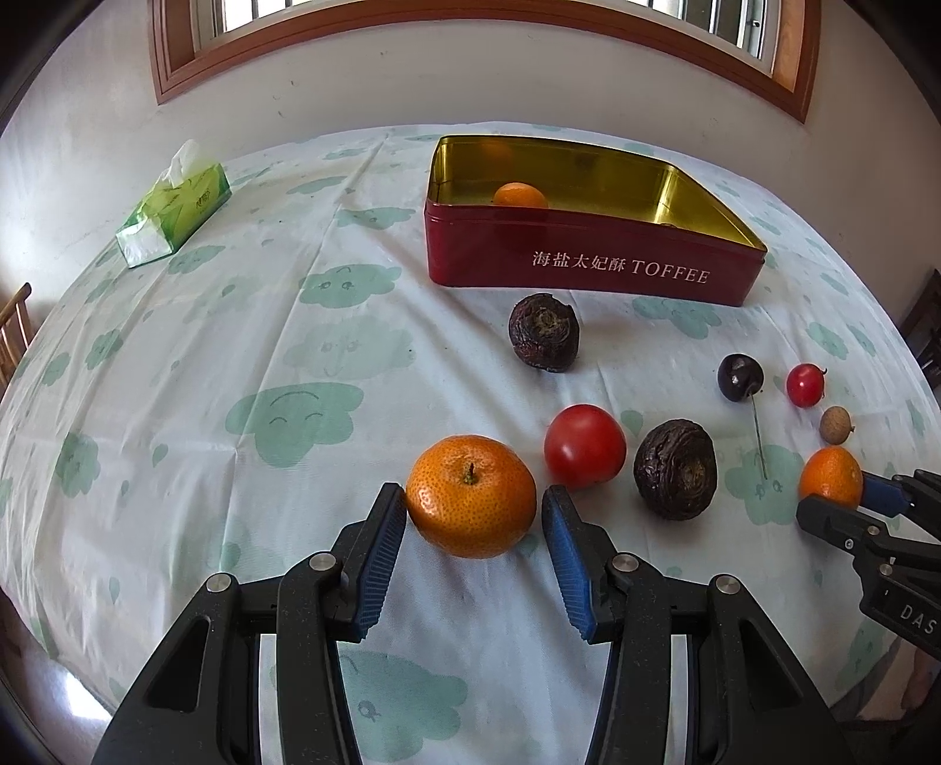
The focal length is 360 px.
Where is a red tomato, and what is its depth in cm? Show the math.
Location: (586, 447)
Endpoints: (572, 406), (594, 483)
Span in the image = √((594 - 572)² + (483 - 406)²) = 80 px
Real span ≈ 2.9 cm
Depth = focal length · real span / span in the image = 360 · 2.9 / 80 = 13.1 cm
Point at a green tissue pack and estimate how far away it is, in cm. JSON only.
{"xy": [204, 179], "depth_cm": 27.3}
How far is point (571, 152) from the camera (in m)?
0.279
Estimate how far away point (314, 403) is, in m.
0.155
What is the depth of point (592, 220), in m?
0.169
